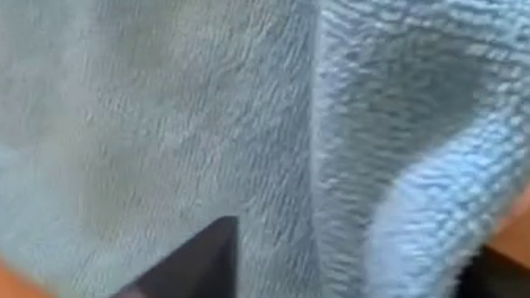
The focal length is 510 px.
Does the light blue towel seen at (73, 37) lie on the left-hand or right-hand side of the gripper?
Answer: left
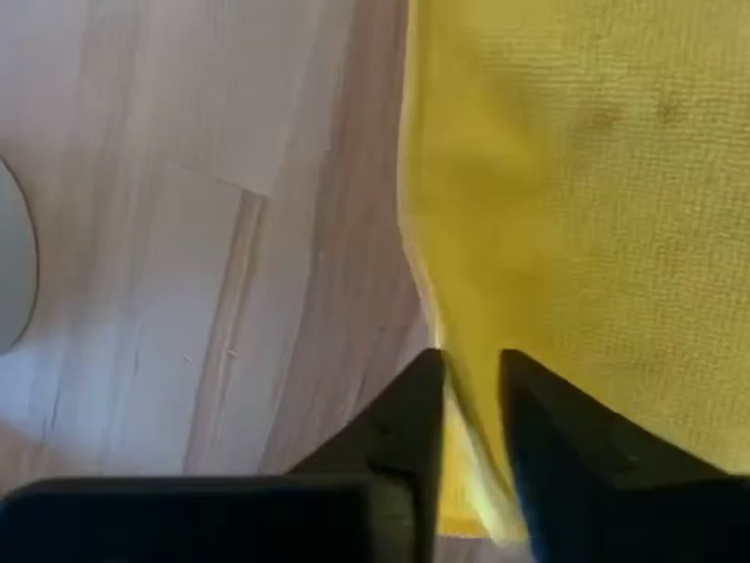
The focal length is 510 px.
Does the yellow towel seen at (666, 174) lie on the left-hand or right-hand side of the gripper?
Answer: right
